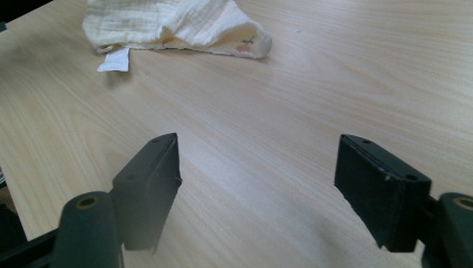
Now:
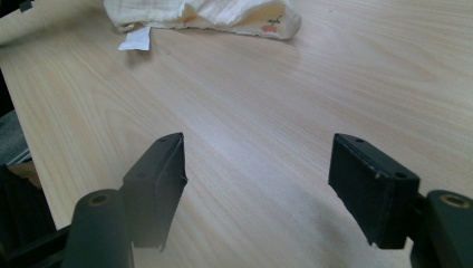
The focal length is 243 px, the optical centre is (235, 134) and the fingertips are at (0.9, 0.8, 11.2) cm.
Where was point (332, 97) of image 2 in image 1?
[303, 111]
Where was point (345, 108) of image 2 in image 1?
[315, 121]
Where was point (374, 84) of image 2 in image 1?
[339, 98]
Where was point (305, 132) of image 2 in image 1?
[279, 145]
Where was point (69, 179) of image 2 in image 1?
[47, 202]
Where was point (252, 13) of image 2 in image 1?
[227, 34]
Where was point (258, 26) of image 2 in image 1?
[233, 46]
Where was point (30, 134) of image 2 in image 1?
[5, 159]
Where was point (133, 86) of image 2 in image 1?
[113, 106]
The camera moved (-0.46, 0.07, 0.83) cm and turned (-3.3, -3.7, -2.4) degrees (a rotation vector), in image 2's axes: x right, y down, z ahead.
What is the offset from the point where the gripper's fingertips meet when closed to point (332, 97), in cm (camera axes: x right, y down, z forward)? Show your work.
Match in image 1: (303, 111)
Lens distortion: small, but the shift is too small to rely on once the turn is undone
Depth by eye ~ 16.7 cm
Right of the camera = (x - centre x) * depth / focal length = (332 - 235) * 16.7 / 243 = 6.7 cm
Down from the camera = (y - centre y) * depth / focal length = (97 - 134) * 16.7 / 243 = -2.5 cm
Offset = (right, down, depth) - fingertips = (6.7, -2.5, 16.7) - (0.9, 0.8, 11.2) = (5.8, -3.3, 5.5) cm
Is that point where the fingertips would close? no
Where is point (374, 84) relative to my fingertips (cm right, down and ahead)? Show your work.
Match in image 1: (339, 98)
Lens distortion: small
Corrected for the turn = (339, 98) rotated by (3.3, 3.7, 2.4) degrees = (361, 87)
Parallax in x = 361 - 374 = -13 px
Pixels from centre = 361 - 235 = 126 px
Depth = (focal length * move right - pixels from centre * move ahead) / parallax = (243 * (-0.46) - 126 * 0.83) / (-13) = (-111.78 - 104.58) / (-13) = -216.36 / (-13) = 16.6 cm
Right of the camera = (x - centre x) * depth / focal length = (374 - 235) * 16.6 / 243 = 9.5 cm
Down from the camera = (y - centre y) * depth / focal length = (84 - 134) * 16.6 / 243 = -3.4 cm
Offset = (right, down, depth) - fingertips = (9.5, -3.4, 16.6) - (0.9, 0.8, 11.2) = (8.6, -4.2, 5.4) cm
Is that point where the fingertips would close? no
